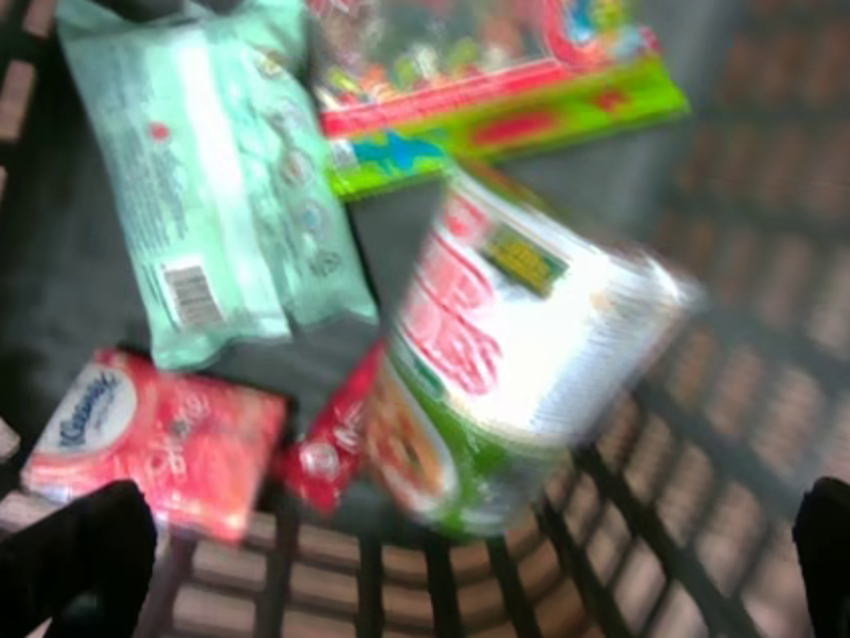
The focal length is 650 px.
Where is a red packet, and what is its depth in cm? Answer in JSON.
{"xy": [177, 432], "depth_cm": 22.9}
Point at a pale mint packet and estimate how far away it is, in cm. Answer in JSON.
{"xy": [199, 107], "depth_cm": 21.5}
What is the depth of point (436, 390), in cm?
20.1
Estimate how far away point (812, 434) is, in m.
0.17
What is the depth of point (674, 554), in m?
0.20
